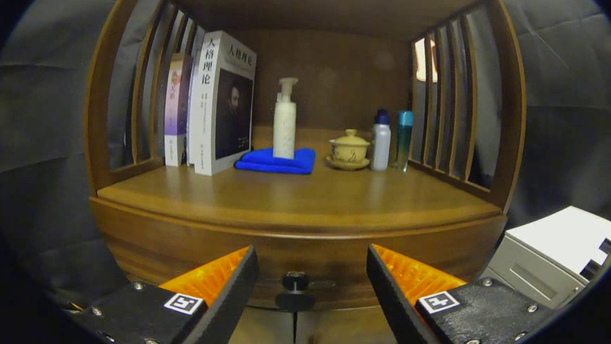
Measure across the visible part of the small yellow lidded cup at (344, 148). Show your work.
Real size ≈ 7.2 cm
Opposite edges: (330, 148), (368, 150)
Apparent size = √((368 - 330)² + (150 - 148)²) = 38 px
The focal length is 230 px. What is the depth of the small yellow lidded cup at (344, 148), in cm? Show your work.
Distance from the camera = focal length · real size / apparent size = 230 · 7.2 / 38 = 43.6 cm
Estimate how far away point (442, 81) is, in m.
0.38
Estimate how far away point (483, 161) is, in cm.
87.5
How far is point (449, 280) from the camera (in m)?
0.08
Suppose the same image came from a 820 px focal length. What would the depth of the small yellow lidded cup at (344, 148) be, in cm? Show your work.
Distance from the camera = focal length · real size / apparent size = 820 · 7.2 / 38 = 155.4 cm
